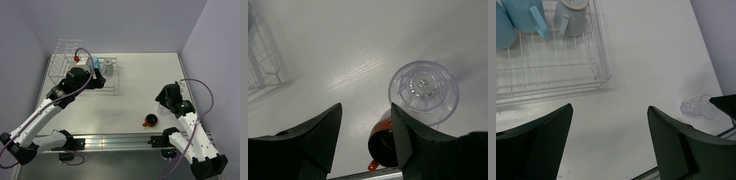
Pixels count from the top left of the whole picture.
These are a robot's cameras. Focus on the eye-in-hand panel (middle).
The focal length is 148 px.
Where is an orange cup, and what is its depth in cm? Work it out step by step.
Pixel: (383, 148)
Edges: (376, 123), (382, 166)
Apparent size = √((382 − 376)² + (166 − 123)²) = 43 px
Actual size ≈ 7.3 cm
Depth = focal length × actual size ÷ apparent size = 148 × 7.3 ÷ 43 = 25.1 cm
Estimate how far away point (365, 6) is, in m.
0.275
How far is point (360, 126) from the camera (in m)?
0.324
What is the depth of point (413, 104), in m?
0.275
